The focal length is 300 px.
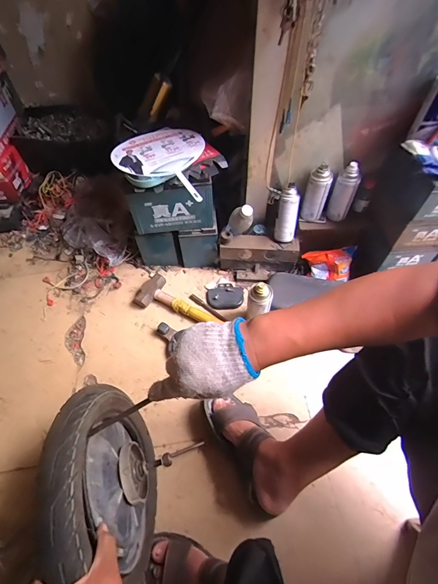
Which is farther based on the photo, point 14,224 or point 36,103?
point 36,103

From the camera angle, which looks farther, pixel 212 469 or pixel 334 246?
pixel 334 246

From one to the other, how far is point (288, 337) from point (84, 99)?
4.713 feet

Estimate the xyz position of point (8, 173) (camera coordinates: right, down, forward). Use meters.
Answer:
(-0.730, -0.411, 1.057)

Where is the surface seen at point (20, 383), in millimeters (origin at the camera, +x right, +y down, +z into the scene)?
(-550, 255, 847)

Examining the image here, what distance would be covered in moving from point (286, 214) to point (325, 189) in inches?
4.87

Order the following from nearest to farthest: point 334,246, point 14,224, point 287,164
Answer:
1. point 287,164
2. point 334,246
3. point 14,224

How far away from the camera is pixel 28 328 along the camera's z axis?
94.0 centimetres

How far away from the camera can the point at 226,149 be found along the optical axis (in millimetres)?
867

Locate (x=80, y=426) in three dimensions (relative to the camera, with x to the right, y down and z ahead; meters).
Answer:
(-0.203, 0.198, 0.448)

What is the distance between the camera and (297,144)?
797 mm

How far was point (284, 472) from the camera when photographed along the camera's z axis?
1.951ft

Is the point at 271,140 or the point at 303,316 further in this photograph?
the point at 271,140

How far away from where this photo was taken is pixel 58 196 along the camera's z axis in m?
1.17

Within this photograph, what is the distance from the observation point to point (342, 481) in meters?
0.69

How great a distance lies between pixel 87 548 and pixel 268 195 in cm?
83.7

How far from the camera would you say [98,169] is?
1.16 metres

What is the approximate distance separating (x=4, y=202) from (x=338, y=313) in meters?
1.22

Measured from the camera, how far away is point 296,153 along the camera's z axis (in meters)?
0.82

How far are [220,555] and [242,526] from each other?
0.07 m

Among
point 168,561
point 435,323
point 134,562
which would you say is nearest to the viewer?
point 435,323

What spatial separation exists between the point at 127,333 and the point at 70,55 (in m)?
1.13

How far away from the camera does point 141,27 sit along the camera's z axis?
1.24 metres
